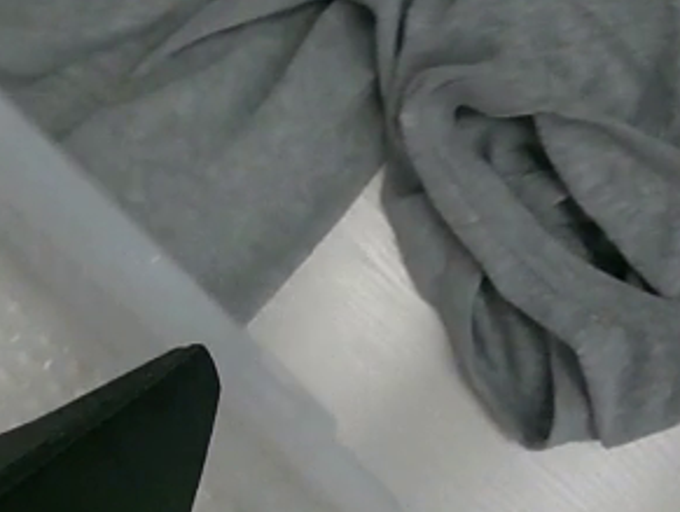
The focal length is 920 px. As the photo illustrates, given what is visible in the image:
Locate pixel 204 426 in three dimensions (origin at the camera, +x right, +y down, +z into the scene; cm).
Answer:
(-2.1, 2.7, 15.0)

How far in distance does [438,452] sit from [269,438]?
0.393 ft

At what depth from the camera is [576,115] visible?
0.307 meters

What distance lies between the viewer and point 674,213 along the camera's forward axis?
0.327m

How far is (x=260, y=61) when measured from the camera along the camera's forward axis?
0.353 meters

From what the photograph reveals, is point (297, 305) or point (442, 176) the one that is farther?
point (297, 305)

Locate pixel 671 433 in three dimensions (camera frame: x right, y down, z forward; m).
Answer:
(0.138, 0.074, 0.365)

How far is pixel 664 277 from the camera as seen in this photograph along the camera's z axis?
333 millimetres

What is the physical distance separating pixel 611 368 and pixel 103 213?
0.191 meters

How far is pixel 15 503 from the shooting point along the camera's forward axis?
0.094 meters

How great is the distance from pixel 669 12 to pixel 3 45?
0.243 metres

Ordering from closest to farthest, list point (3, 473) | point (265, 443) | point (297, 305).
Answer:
point (3, 473) < point (265, 443) < point (297, 305)

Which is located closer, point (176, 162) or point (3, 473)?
point (3, 473)

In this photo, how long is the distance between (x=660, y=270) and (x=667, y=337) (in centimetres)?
2.6

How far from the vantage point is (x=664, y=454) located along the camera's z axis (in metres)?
0.364

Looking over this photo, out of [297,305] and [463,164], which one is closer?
[463,164]

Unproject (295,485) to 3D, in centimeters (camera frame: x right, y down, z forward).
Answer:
(-1.2, 6.5, 26.7)

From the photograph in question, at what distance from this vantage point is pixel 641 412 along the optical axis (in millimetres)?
340

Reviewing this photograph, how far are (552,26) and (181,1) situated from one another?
138 millimetres

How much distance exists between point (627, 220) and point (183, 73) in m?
0.173

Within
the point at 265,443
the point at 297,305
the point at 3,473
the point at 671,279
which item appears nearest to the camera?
the point at 3,473

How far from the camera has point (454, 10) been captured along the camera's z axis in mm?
327

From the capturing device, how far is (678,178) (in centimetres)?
32.3
